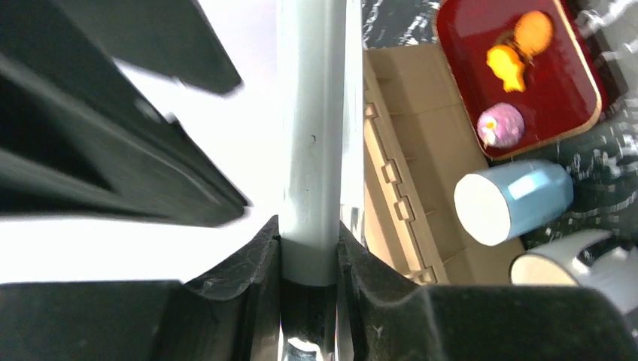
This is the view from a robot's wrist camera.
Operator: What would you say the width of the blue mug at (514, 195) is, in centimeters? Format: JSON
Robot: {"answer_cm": 7.7}
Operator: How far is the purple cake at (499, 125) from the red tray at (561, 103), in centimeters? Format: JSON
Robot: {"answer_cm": 7.0}
